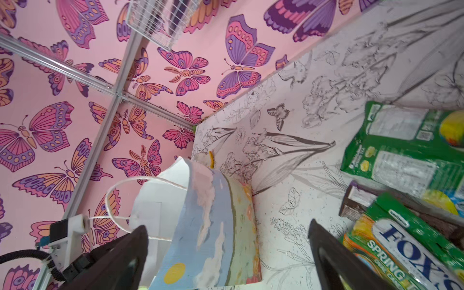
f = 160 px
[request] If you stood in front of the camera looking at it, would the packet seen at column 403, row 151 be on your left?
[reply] yes
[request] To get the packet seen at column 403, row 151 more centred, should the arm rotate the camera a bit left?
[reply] no
